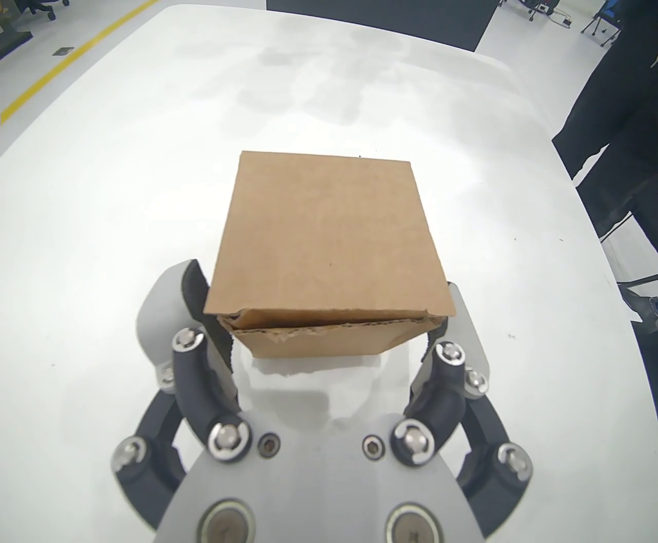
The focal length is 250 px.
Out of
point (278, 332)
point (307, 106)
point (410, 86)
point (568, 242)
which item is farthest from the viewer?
point (410, 86)

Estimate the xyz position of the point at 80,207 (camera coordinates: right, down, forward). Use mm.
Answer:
(-194, -53, 187)

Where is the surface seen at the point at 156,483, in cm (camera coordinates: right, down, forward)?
(-4.7, 6.0, 6.5)

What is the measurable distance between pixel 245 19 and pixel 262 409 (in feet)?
1.72

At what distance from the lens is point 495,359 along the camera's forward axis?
167mm

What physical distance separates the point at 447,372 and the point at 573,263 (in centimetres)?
23.7

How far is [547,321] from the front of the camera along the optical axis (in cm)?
18.3

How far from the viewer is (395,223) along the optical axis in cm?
9.6

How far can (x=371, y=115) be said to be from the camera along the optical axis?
0.904 ft

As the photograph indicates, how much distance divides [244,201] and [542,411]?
223mm

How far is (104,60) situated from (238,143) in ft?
0.80

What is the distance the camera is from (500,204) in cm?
23.5

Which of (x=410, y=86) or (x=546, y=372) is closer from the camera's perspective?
(x=546, y=372)

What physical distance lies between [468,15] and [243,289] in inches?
45.50

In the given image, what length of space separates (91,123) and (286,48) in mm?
263

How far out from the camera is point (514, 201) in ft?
0.78

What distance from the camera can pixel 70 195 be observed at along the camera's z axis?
7.50 inches

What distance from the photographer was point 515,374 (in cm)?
16.4

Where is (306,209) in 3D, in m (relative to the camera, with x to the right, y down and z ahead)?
(-0.006, -0.025, 0.097)

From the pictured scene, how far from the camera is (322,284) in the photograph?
0.269 ft

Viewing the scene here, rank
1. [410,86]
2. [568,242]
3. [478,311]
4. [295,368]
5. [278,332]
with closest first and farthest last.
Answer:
[278,332], [295,368], [478,311], [568,242], [410,86]

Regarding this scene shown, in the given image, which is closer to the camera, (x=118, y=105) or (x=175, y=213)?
(x=175, y=213)

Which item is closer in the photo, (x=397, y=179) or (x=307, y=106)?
(x=397, y=179)
